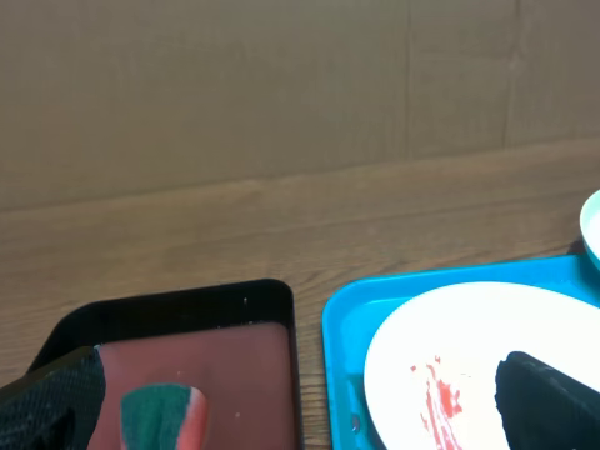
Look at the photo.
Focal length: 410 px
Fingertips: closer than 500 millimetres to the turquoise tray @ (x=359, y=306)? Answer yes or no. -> Yes
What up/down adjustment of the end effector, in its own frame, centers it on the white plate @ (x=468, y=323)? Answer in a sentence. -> The TCP, moving up or down in gripper coordinates to center on the white plate @ (x=468, y=323), needs to go 0.130 metres down.
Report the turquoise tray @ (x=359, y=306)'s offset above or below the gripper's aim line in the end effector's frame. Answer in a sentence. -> The gripper's vertical error to the turquoise tray @ (x=359, y=306), expressed in its own frame, is 0.144 metres down.
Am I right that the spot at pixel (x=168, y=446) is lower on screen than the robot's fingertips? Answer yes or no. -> Yes.
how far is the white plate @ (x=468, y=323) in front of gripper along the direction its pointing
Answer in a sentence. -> Along where the gripper points, the separation between its tips and the white plate @ (x=468, y=323) is 0.173 metres.
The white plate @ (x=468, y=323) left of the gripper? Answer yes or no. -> No
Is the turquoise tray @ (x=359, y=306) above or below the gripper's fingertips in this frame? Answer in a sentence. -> In the frame, the turquoise tray @ (x=359, y=306) is above the gripper's fingertips.
